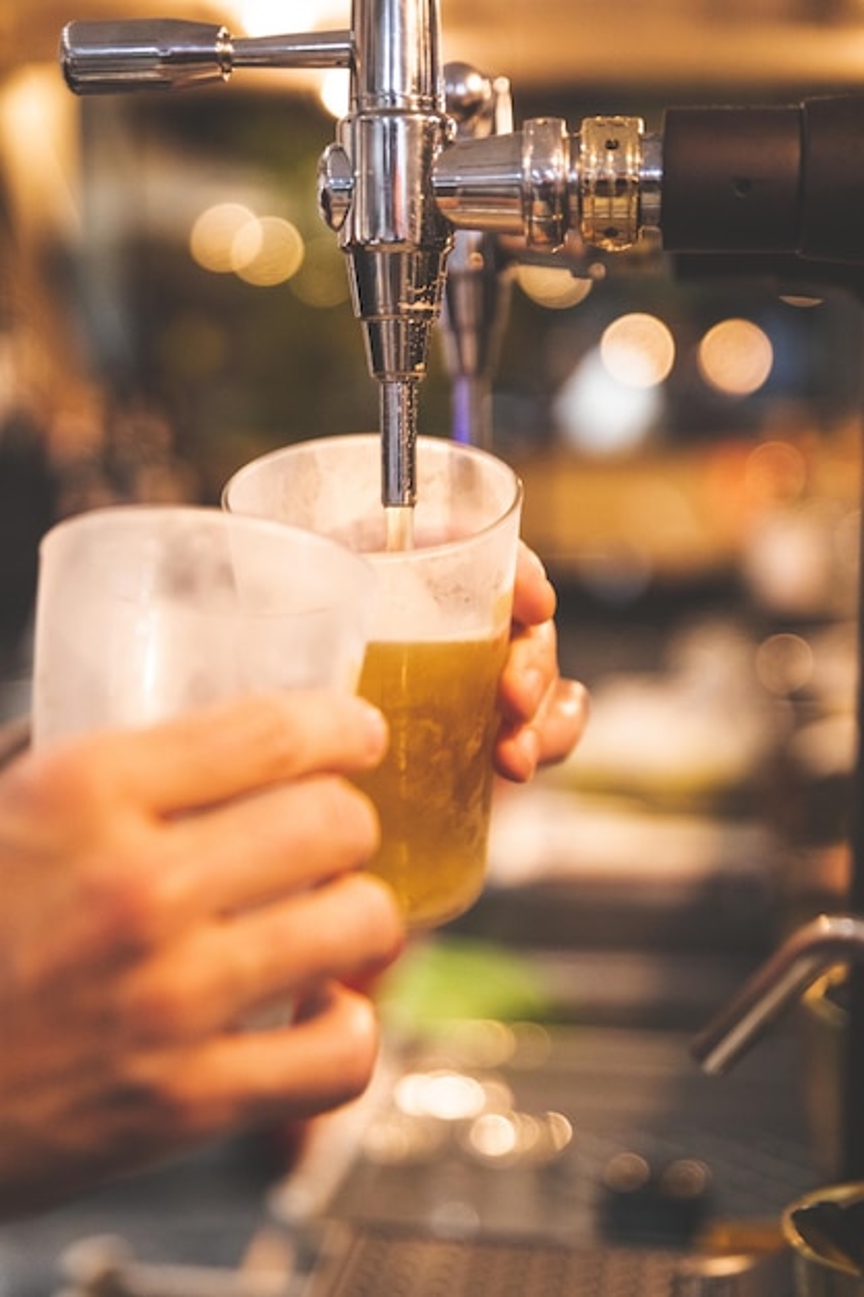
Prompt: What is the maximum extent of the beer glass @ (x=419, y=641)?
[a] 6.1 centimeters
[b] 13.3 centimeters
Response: b

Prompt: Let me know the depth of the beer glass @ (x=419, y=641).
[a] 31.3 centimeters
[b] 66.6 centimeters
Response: b

